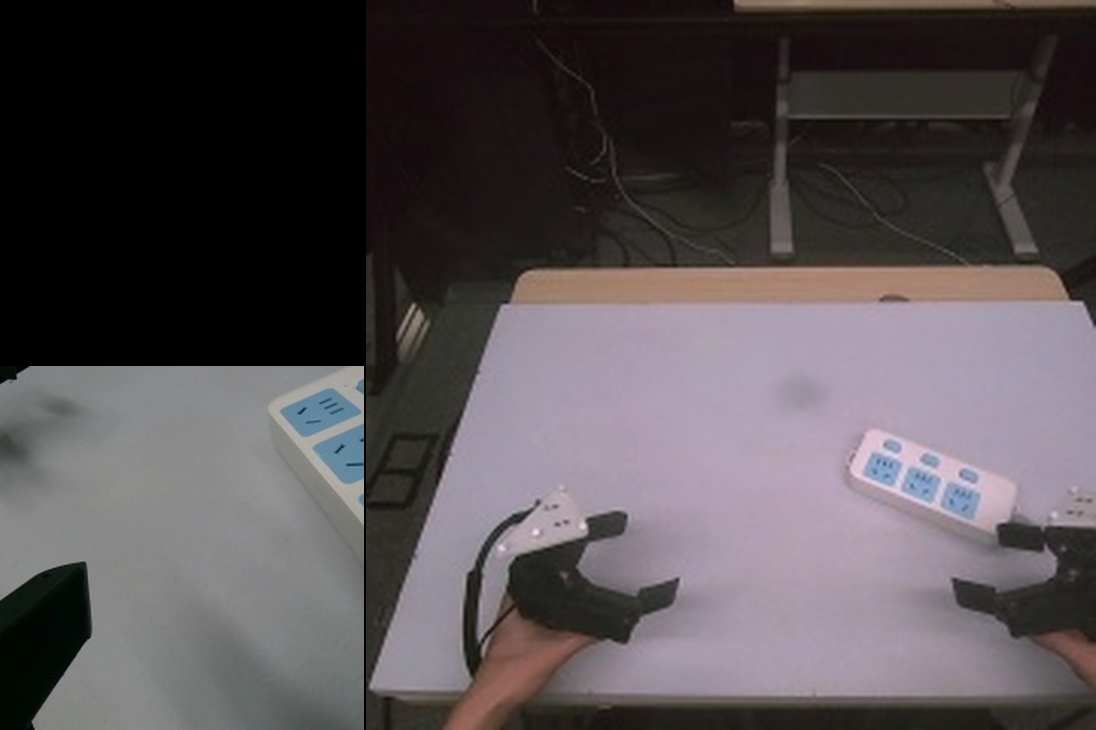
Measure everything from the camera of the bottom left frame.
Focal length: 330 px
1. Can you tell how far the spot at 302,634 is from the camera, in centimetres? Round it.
Approximately 14cm
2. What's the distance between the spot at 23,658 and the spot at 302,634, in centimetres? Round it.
Approximately 11cm
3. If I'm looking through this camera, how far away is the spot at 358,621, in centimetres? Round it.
Approximately 14cm
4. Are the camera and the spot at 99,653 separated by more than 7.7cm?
Yes
